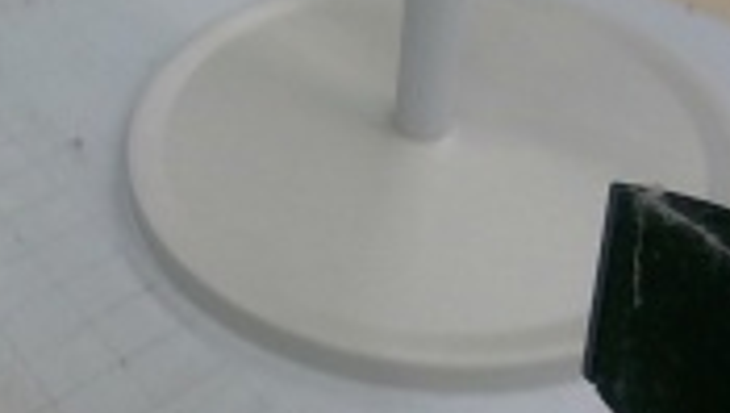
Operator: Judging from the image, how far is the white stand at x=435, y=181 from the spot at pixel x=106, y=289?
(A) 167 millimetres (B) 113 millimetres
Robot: (B)
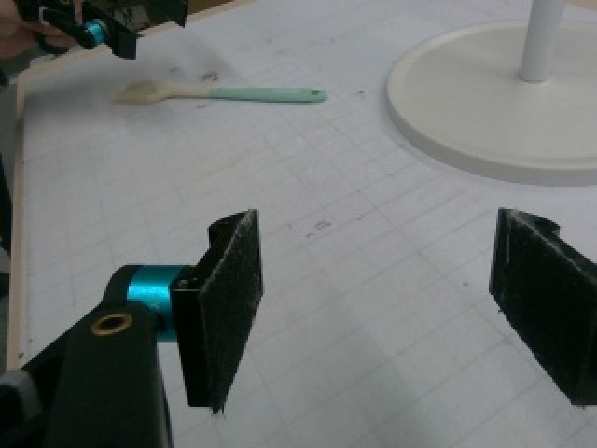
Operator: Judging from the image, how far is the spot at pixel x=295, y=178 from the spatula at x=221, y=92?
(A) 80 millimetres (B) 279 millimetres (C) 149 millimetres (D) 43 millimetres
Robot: (C)
